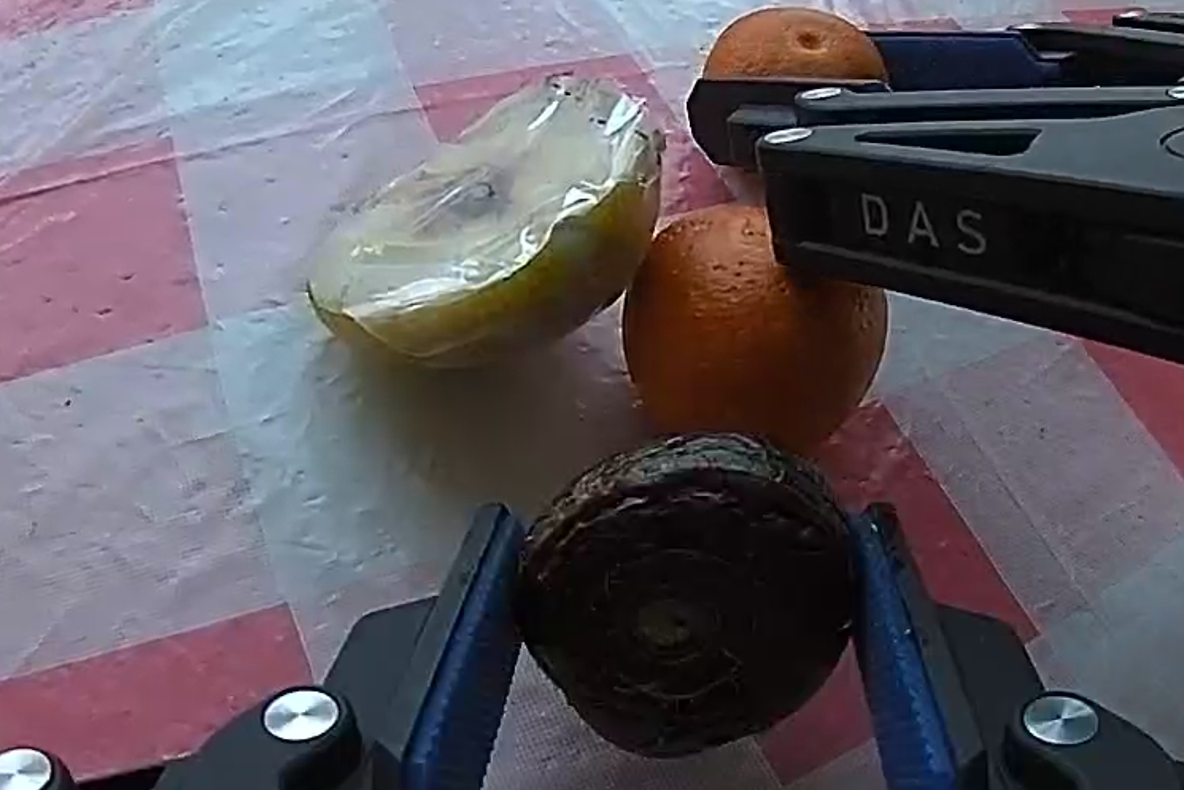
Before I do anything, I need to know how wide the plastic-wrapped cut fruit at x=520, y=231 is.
55 mm
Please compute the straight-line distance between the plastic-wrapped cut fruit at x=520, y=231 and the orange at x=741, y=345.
36 mm
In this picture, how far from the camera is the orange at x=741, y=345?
145 mm
